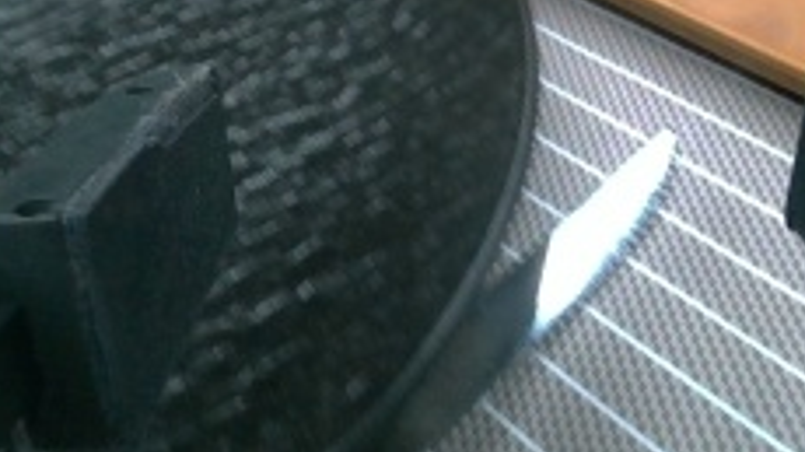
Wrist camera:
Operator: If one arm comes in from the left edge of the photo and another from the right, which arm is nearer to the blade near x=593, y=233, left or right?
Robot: Right.
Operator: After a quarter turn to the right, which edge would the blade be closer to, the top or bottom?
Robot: Bottom.
